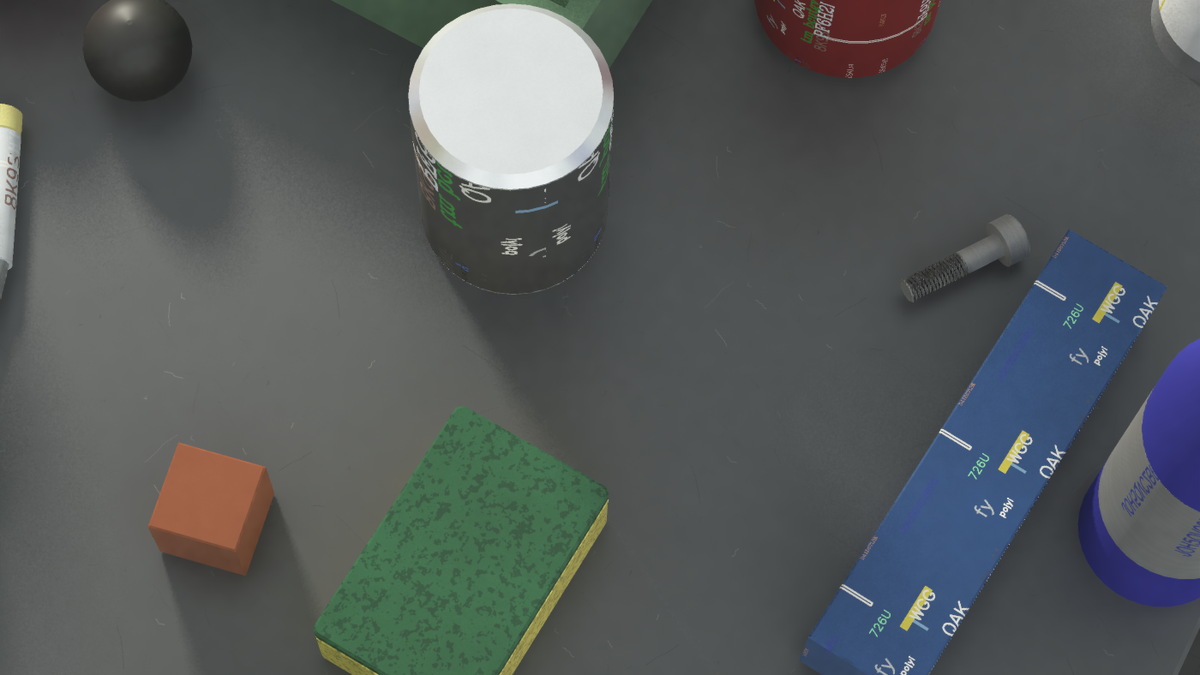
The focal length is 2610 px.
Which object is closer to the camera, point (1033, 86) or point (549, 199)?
point (549, 199)

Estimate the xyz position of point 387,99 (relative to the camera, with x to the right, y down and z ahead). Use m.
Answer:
(-0.086, -0.096, 1.057)

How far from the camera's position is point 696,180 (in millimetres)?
1047

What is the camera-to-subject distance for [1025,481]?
3.170 ft

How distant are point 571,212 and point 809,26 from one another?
0.441ft

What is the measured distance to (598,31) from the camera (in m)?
1.013

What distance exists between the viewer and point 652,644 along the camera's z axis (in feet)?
3.214

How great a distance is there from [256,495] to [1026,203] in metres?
0.328

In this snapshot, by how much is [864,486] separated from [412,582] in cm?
18.1

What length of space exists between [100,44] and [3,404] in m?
0.146

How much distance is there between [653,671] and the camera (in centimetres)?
97.6

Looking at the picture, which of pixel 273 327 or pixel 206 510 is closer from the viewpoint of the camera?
pixel 206 510

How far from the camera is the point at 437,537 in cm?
95.5

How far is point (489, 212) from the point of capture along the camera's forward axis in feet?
3.116

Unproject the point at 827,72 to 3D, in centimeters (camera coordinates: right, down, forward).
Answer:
(9.2, -10.7, 105.5)

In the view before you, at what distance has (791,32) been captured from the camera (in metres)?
1.041
